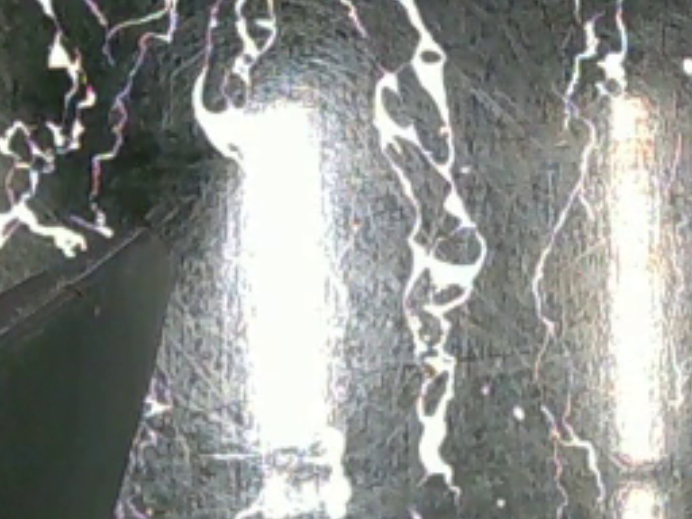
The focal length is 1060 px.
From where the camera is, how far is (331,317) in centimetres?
33.1

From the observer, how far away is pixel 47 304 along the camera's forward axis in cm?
11.7

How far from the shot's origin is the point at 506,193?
341mm

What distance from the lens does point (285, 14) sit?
312 mm

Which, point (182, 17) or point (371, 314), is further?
point (371, 314)

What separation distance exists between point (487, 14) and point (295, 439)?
5.71 inches

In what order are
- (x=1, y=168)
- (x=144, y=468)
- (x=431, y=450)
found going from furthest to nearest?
(x=431, y=450) → (x=144, y=468) → (x=1, y=168)

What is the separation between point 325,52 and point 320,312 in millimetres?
79

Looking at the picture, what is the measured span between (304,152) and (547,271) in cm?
9.2

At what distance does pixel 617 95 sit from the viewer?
0.347m

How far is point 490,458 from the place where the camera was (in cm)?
35.3

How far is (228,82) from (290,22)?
0.026 m

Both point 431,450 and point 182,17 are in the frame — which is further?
point 431,450

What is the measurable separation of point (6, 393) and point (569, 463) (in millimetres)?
283

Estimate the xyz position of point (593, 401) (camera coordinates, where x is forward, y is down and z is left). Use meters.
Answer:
(0.361, 0.048, -0.085)

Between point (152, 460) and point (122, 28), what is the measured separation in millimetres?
125

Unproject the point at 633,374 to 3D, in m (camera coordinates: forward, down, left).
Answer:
(0.364, 0.040, -0.100)

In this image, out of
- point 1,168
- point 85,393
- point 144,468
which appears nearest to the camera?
point 85,393

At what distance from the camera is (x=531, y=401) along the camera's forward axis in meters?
0.355

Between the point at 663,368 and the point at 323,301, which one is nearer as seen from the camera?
the point at 323,301

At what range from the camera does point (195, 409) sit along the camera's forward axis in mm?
324

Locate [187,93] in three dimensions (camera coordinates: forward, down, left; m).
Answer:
(0.309, -0.048, 0.045)

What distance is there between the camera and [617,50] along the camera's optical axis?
1.129ft
